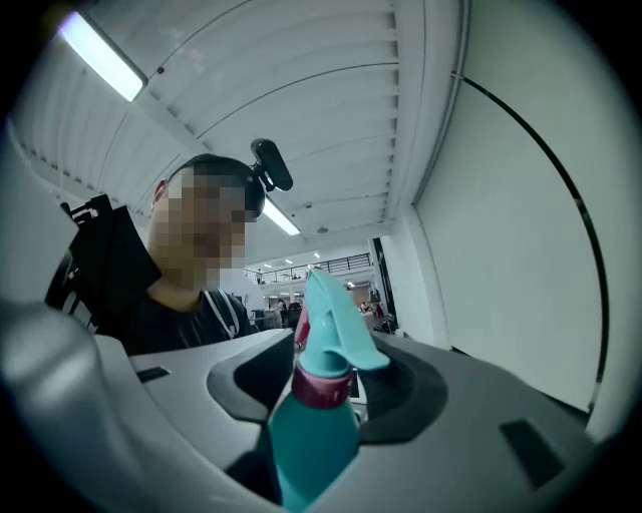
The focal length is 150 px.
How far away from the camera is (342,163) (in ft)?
5.37

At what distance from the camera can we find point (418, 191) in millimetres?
1706

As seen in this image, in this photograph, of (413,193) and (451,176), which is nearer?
(451,176)

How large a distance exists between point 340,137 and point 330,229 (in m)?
2.05

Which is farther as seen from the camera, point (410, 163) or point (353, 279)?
point (353, 279)

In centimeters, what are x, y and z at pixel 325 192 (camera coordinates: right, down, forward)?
(1.2, -93.2, 211.3)

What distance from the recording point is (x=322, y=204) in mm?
2382

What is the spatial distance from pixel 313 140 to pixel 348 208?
1.40 metres

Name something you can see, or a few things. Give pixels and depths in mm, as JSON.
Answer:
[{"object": "dark pink collar", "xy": [324, 385], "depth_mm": 58}]

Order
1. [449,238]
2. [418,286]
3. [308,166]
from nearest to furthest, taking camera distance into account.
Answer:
[449,238]
[308,166]
[418,286]

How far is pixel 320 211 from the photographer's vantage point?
2551mm

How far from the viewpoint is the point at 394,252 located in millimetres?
3032

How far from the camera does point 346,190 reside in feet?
6.94

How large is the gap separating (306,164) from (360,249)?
4.07 metres

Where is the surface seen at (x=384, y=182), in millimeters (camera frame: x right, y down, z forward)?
(880, -1079, 2000)

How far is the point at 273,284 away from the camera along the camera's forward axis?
4938mm

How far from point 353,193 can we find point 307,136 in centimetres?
114.2

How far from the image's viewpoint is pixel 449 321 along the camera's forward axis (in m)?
1.47
